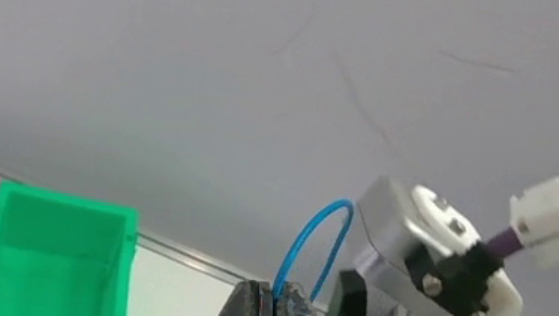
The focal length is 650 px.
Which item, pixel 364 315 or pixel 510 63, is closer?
pixel 364 315

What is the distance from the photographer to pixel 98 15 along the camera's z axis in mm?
588

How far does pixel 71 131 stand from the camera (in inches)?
26.43

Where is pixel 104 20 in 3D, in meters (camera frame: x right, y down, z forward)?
(-0.155, -0.120, 0.589)

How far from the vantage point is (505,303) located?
0.615 feet

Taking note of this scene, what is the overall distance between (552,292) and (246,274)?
33.6 centimetres

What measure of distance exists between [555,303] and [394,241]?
598 mm

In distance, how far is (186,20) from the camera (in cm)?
57.3

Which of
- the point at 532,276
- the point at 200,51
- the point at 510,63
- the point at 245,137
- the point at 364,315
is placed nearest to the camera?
the point at 364,315

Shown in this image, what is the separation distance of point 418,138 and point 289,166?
12.9 cm

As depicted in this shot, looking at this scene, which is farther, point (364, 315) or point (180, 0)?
point (180, 0)

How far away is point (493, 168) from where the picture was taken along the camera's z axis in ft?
1.98

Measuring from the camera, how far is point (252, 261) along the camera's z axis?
73.9cm

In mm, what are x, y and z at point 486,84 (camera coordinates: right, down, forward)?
(173, -61, 554)

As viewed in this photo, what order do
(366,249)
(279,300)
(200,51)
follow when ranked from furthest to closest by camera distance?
(200,51)
(366,249)
(279,300)

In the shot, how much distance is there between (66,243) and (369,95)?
309 millimetres

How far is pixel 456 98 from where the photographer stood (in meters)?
0.57

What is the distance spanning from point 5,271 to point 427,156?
1.314 feet

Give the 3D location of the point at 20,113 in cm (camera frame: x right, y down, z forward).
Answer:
(-26.4, -4.5, 66.9)

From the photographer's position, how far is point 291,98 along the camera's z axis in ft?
1.97

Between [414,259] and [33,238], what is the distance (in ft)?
1.61

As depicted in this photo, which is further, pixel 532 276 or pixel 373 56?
pixel 532 276

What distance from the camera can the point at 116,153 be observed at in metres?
0.68
